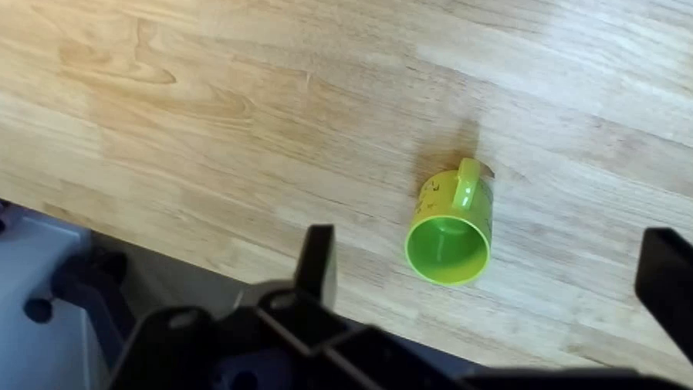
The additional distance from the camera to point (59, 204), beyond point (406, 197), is 14.8 centimeters.
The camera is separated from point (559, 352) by 70.9 centimeters.
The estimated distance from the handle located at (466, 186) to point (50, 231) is 135.7 centimeters.
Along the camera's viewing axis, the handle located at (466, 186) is 53.8 centimeters out.
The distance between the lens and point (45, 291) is 151.2 centimeters.
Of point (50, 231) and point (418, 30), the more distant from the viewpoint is point (50, 231).
